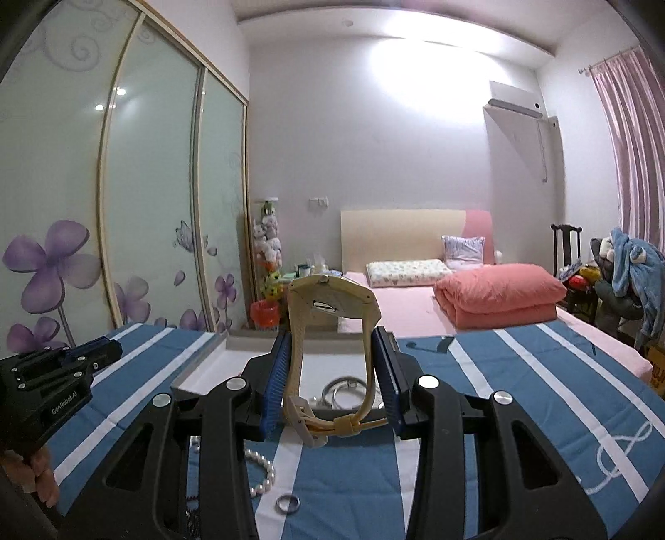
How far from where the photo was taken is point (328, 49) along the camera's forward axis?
1945mm

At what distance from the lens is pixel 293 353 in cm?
11.3

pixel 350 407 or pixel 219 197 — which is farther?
pixel 219 197

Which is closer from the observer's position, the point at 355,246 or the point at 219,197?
the point at 219,197

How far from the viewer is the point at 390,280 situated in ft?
6.034

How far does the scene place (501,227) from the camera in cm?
214.3

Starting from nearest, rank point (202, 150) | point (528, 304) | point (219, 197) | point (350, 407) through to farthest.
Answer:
point (350, 407)
point (528, 304)
point (202, 150)
point (219, 197)

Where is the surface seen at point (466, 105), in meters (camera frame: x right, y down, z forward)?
(1.368, -1.673, 1.953)

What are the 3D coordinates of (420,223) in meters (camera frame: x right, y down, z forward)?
(0.785, -0.413, 2.159)

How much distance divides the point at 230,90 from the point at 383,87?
1.439 meters

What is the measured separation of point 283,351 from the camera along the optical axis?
0.341 ft

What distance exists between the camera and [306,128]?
214.4cm

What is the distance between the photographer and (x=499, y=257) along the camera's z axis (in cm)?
208.1

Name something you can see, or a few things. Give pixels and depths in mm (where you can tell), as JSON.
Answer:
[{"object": "tray", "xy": [200, 370], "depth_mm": 362}, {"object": "cream watch", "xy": [333, 308], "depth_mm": 133}, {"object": "white pearl bracelet", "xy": [262, 474]}, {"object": "silver ring", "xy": [288, 504]}, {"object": "blue striped cloth", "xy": [520, 395], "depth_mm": 259}]

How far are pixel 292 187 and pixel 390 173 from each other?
903mm

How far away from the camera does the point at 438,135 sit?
2.052 meters

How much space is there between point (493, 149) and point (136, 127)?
9.519 ft

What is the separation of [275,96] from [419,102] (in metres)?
1.412
